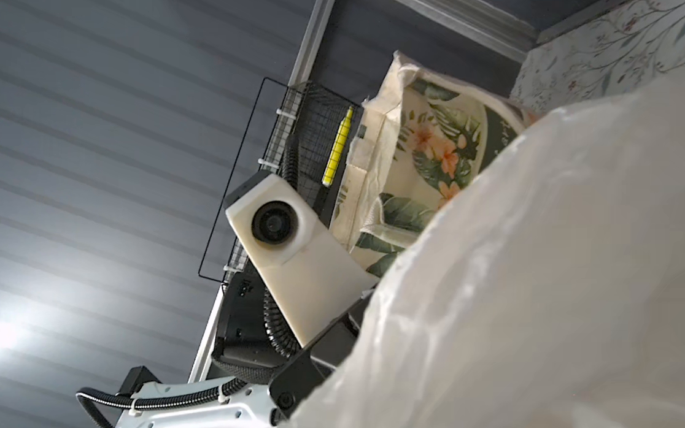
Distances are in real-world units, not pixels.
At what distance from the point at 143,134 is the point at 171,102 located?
73mm

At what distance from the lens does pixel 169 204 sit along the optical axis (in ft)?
2.54

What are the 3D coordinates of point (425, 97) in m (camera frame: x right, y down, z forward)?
(0.084, -0.110, 0.419)

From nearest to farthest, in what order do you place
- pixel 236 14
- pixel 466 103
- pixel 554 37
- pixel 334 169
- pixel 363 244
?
pixel 363 244
pixel 466 103
pixel 334 169
pixel 554 37
pixel 236 14

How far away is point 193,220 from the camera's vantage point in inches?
30.77

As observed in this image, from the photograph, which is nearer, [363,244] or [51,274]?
[363,244]

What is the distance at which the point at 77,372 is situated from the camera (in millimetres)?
797

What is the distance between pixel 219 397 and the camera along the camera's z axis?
35.4 cm

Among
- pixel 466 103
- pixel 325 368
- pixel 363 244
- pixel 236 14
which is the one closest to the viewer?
pixel 325 368

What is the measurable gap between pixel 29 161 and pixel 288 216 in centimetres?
76.6

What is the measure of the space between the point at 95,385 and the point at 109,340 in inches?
3.63

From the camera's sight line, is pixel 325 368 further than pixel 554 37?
No

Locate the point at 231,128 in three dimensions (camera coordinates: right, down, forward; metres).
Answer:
(-0.202, -0.146, 0.769)

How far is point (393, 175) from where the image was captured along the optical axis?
376mm

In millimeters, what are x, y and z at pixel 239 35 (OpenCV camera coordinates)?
(-183, -297, 752)

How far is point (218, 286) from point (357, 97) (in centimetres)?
42.9

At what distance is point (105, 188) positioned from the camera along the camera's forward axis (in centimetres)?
76.3

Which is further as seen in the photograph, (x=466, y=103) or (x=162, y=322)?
(x=162, y=322)

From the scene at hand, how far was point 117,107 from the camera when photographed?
74.9 centimetres

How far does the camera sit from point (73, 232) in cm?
76.7

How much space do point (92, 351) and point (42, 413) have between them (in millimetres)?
155

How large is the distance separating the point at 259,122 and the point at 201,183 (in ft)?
0.49

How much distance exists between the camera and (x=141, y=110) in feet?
2.47
